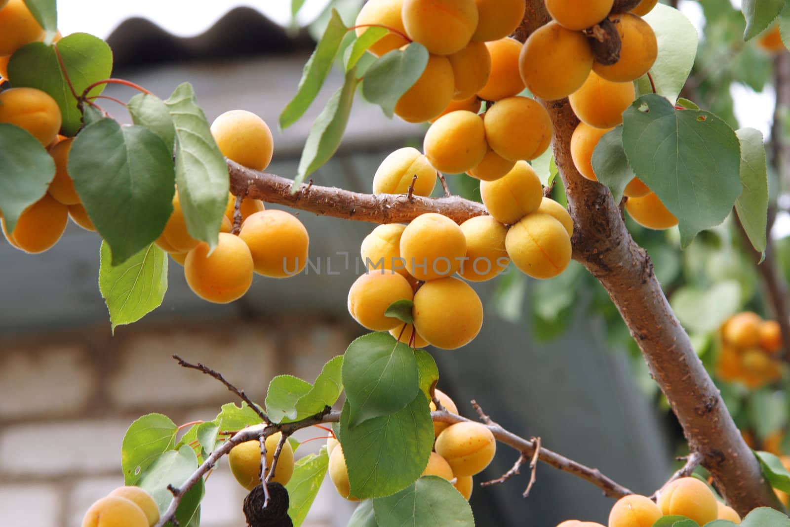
**Question:** How far does the camera sit from the yellow apricot at (555,61)? A rough figure will do. Say it as you would aloud.
**Answer:** sixty-eight centimetres

**Question:** I need to know which of the green leaf at (197,167) and point (637,269) is farther from the camera.
**Answer:** point (637,269)

**Question:** Going by depth from the camera, is point (84,152) the nearer one relative to point (674,71)?
**Answer:** yes

**Question:** In the actual world, the yellow apricot at (555,61) is how far from the green leaf at (197,167)? A rough figure will do. Say it as you would aloud.
**Answer:** twenty centimetres

**Question:** depth of the cluster of apricots at (256,231)
A rough figure will do. Say it as you would aloud.
**Answer:** seventy-four centimetres

**Question:** dist the cluster of apricots at (256,231) to point (637,269)? A rough figure will do. Say it as you would aloud.
**Answer:** twenty-seven centimetres

**Question:** From this vantage point, how far off is point (711,197)? A rough figure will do. Say it as you would aloud.
**Answer:** seventy-two centimetres

